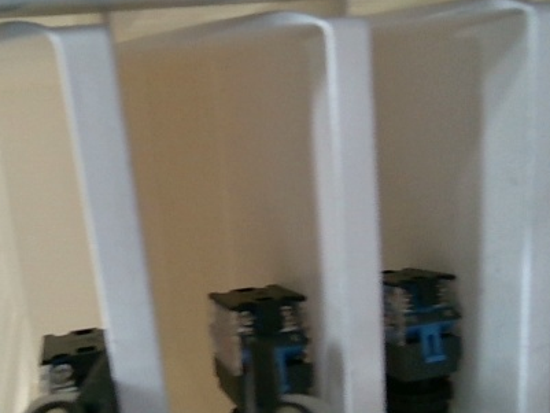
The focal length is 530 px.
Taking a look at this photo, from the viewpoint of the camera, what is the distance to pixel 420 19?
0.576 ft

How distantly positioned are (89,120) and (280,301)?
0.11 metres

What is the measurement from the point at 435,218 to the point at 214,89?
4.45 inches

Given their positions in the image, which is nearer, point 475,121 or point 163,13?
point 163,13

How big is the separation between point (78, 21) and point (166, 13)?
0.02 metres

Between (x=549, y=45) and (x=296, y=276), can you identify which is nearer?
(x=549, y=45)

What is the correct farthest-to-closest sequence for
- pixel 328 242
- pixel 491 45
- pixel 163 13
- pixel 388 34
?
pixel 388 34 → pixel 491 45 → pixel 328 242 → pixel 163 13

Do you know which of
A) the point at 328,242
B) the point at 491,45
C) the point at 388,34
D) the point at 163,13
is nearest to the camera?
the point at 163,13

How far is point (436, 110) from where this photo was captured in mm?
212

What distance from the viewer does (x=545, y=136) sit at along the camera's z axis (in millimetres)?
174

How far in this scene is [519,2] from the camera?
162 millimetres

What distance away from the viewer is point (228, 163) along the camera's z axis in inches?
9.82

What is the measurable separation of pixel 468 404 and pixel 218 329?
10.5cm

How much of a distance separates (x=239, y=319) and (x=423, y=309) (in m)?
0.08

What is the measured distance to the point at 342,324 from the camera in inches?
6.27

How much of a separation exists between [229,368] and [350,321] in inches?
2.50

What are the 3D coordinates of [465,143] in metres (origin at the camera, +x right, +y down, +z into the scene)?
(0.070, -0.023, 0.202)

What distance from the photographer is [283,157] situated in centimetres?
19.0

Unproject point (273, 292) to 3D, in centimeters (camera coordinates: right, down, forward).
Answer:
(-0.1, 3.2, 20.2)

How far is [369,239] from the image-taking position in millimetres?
153

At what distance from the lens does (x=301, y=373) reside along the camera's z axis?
0.643ft

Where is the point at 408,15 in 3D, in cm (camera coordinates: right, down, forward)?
(4.1, -6.0, 16.9)

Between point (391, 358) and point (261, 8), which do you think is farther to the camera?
point (391, 358)
